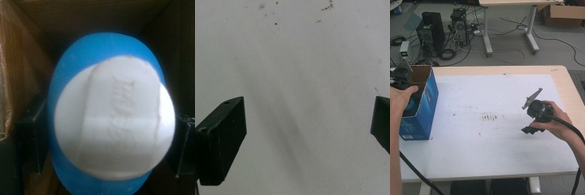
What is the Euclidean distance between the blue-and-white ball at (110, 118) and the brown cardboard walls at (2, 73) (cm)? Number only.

5.4

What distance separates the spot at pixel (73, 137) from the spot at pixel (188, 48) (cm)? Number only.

7.7

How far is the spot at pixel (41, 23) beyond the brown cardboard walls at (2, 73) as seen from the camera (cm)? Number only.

4.6

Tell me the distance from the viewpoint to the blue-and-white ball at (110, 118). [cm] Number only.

6.5

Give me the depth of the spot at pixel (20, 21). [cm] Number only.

9.9

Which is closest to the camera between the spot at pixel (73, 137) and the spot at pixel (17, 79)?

spot at pixel (73, 137)

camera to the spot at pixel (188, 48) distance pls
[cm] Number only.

9.8

